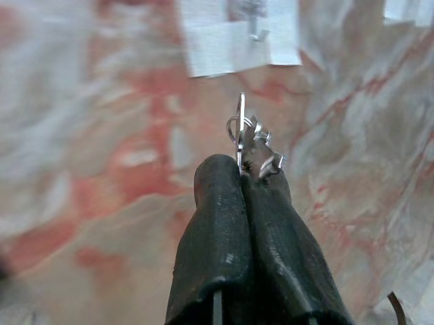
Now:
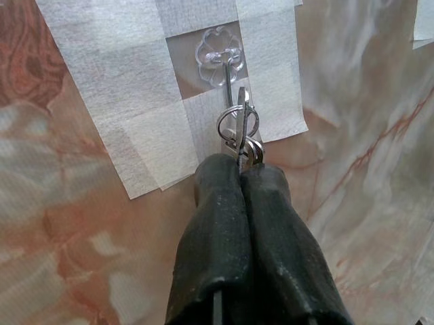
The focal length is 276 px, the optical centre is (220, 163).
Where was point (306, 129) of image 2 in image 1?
[300, 65]
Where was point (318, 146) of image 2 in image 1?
[308, 81]
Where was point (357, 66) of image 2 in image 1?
[339, 28]
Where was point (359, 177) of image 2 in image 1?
[338, 118]
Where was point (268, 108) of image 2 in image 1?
[276, 42]
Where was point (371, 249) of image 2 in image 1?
[348, 189]
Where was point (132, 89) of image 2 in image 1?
[202, 10]
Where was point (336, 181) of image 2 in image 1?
[320, 114]
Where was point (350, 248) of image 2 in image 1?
[330, 180]
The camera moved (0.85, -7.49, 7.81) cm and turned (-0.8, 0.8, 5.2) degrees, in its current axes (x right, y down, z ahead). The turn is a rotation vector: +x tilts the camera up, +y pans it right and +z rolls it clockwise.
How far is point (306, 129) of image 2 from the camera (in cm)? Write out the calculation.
In image 1: (300, 65)
Lens distortion: small
Without the rotation = (300, 65) rotated by (0.8, -0.8, -5.2) degrees = (287, 54)
Disparity in y = 54 - 129 = -75 px
Pixels from centre = 54 - 163 = -109 px
Depth = (focal length * move down - pixels from centre * move ahead) / disparity = (276 * (-7.49) - (-109) * 7.81) / (-75) = (-2067.24 - (-851.29)) / (-75) = -1215.95 / (-75) = 16.2 cm
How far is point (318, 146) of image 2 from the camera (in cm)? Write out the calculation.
In image 1: (308, 81)
Lens distortion: small
Without the rotation = (308, 81) rotated by (0.8, -0.8, -5.2) degrees = (296, 70)
Disparity in y = 70 - 146 = -76 px
Pixels from centre = 70 - 163 = -93 px
Depth = (focal length * move down - pixels from centre * move ahead) / disparity = (276 * (-7.49) - (-93) * 7.81) / (-76) = (-2067.24 - (-726.33)) / (-76) = -1340.91 / (-76) = 17.6 cm
